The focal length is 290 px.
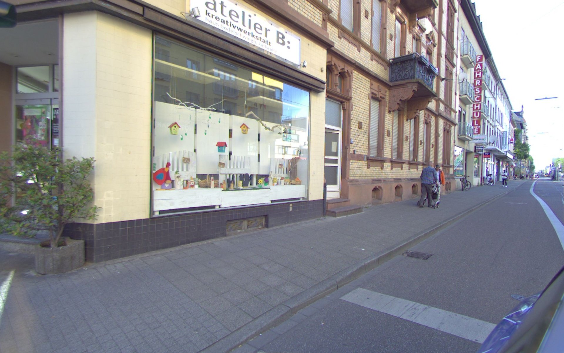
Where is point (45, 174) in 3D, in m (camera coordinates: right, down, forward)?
(-2.77, 0.02, 3.47)

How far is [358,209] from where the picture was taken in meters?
8.92

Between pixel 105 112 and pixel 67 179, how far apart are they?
3.18 feet

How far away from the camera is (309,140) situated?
7.39 m

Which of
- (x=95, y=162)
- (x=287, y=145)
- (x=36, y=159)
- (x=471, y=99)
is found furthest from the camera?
(x=471, y=99)

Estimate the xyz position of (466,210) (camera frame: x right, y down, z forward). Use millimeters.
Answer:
(7194, 1357, 11149)

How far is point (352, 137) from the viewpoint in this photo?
370 inches

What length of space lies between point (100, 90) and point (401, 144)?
12035 mm

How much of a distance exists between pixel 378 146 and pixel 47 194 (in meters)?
10.4

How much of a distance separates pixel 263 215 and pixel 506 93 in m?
55.6

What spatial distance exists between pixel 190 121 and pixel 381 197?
8.13 meters

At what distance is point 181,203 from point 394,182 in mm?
9559

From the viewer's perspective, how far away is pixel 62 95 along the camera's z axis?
3.94m

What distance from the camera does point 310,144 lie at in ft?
24.3

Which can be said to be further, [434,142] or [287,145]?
[434,142]

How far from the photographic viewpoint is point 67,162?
358 centimetres

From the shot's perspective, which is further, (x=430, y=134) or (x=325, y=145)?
(x=430, y=134)

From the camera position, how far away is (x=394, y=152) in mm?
12156

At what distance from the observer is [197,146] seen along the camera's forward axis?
19.1 feet

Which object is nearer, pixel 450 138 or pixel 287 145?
pixel 287 145

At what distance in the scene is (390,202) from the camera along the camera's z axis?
37.8ft

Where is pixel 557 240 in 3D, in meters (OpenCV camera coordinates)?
(6.35, 1.47, 6.63)

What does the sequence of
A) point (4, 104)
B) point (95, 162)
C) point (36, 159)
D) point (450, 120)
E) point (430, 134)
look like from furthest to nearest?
1. point (450, 120)
2. point (430, 134)
3. point (4, 104)
4. point (95, 162)
5. point (36, 159)
